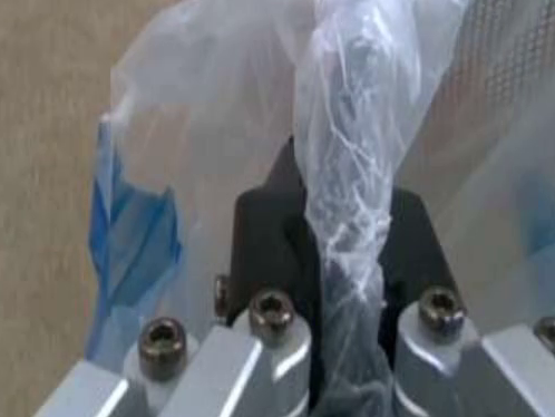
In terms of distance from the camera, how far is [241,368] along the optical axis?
8.2 centimetres

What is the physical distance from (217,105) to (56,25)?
371 mm

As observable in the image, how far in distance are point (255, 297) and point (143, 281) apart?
0.320ft

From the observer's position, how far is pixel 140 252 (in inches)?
7.22

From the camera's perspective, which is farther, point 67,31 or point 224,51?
point 67,31

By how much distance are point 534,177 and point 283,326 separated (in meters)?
0.17

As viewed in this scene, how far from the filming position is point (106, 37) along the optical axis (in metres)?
0.48

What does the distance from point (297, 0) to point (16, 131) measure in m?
0.37

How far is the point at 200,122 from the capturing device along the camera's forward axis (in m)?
0.16

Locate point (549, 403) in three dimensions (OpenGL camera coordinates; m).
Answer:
(0.037, -0.020, -0.074)

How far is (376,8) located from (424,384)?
55 mm

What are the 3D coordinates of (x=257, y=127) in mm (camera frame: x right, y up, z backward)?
(-5, 17, -148)

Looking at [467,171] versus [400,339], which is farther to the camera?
[467,171]

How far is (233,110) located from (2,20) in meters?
0.38

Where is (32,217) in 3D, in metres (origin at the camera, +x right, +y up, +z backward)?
(-0.189, -0.005, -0.412)

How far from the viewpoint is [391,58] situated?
105 millimetres

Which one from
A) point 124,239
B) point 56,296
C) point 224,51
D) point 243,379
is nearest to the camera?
point 243,379

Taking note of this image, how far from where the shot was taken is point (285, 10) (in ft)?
0.41

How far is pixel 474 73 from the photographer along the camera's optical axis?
0.625 feet

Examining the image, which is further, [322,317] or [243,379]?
[322,317]

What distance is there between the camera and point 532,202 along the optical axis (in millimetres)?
225

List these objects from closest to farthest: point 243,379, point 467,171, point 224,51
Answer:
point 243,379
point 224,51
point 467,171

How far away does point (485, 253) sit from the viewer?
23.9 centimetres
